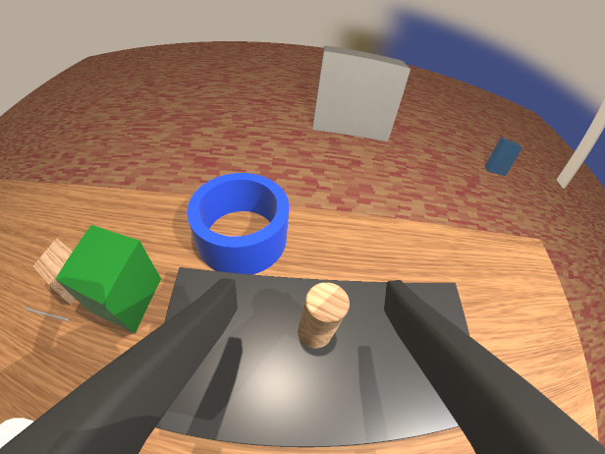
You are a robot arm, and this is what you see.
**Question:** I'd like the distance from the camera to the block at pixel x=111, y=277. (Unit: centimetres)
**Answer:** Looks like 17.6 centimetres.

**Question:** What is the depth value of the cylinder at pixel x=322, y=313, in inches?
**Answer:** I'd say 5.7 inches.

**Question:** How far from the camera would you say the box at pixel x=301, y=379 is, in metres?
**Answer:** About 0.166 metres from the camera.

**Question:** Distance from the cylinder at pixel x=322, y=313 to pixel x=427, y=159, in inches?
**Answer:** Straight line: 74.9 inches.

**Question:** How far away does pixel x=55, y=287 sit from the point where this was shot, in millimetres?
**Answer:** 186 millimetres or so.

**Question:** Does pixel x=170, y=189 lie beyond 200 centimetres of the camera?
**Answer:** No

